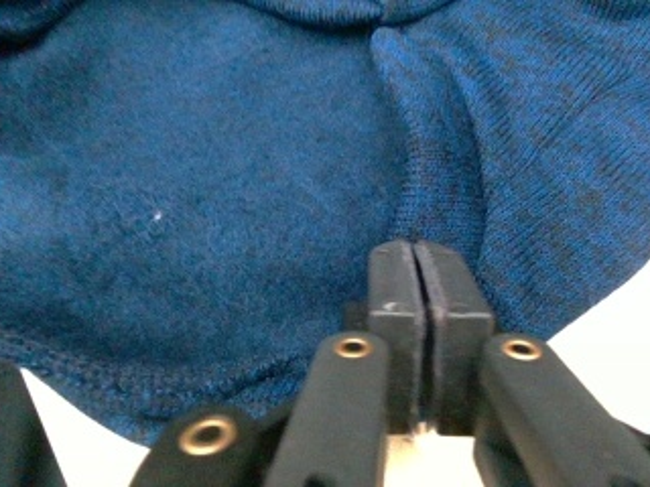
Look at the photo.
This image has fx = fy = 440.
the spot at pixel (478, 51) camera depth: 5.1 inches
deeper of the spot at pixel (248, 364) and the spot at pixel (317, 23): the spot at pixel (317, 23)
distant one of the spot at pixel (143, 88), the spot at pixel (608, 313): the spot at pixel (143, 88)
